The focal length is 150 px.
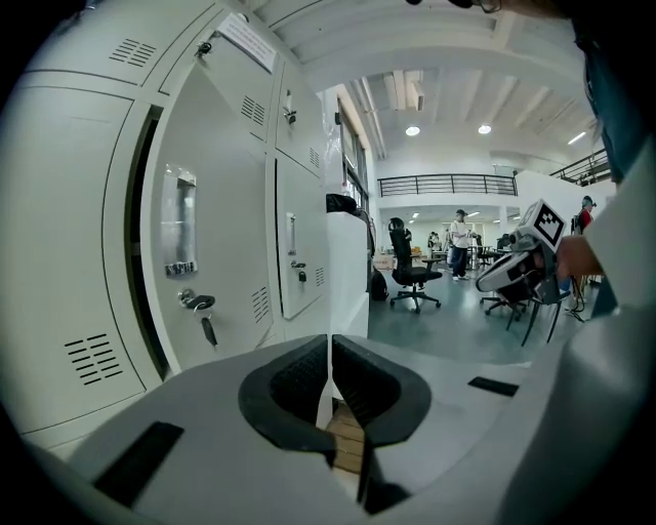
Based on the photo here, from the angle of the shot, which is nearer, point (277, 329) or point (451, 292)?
point (277, 329)

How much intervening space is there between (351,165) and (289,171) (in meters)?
4.214

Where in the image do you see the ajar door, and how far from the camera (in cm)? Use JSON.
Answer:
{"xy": [200, 220], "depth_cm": 20.5}

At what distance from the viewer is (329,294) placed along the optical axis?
0.678 m

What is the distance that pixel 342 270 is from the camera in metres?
0.709

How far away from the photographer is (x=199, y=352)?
19.3cm

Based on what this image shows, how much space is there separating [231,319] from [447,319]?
7.429 ft

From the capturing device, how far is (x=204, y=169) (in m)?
0.198

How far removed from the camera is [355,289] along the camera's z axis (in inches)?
34.23

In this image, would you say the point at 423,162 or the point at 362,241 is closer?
the point at 362,241

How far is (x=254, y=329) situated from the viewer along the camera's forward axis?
309mm

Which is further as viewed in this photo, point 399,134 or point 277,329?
point 399,134

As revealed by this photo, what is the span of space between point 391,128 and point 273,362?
25.274 feet

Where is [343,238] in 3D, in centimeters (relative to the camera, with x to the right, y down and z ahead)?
(6.8, -10.1, 68.9)

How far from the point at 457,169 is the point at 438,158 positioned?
995 millimetres

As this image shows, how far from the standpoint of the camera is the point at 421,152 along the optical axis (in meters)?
5.078

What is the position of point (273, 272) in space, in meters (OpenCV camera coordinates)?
(-0.139, 0.029, 0.372)

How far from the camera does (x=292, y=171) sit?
0.419 metres
